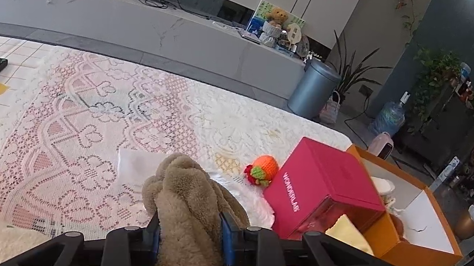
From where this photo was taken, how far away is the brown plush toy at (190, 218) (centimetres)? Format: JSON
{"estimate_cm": 12.9}

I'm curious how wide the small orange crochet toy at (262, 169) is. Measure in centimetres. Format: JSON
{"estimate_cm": 5.5}

